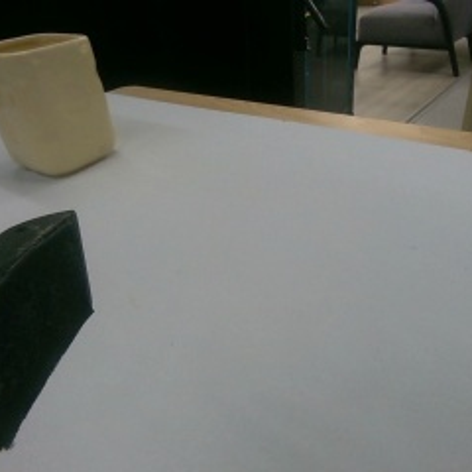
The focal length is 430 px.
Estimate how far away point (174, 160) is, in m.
0.418
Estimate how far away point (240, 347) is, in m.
0.214
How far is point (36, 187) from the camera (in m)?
0.387
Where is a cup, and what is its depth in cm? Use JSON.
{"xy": [36, 75], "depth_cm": 34.7}
